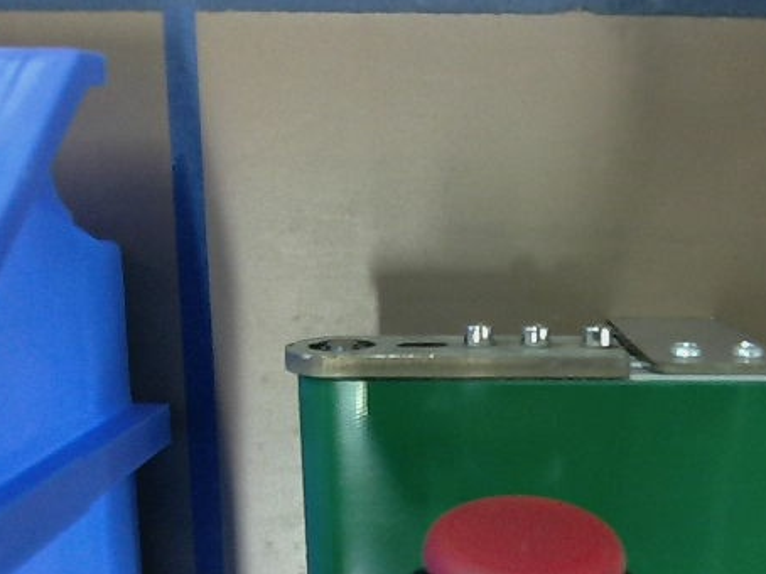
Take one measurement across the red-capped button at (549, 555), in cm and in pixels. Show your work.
True size ≈ 3.8 cm
Opposite edges: (424, 555), (625, 555)
Apparent size = 625 - 424 = 201 px
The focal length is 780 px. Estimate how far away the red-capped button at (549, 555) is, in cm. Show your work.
Distance = focal length × true size / apparent size = 780 × 3.8 / 201 = 14.7 cm
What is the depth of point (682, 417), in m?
0.185
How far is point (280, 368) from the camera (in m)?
0.255
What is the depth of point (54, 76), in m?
0.189
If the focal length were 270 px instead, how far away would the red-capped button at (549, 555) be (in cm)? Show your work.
Distance = focal length × true size / apparent size = 270 × 3.8 / 201 = 5.1 cm
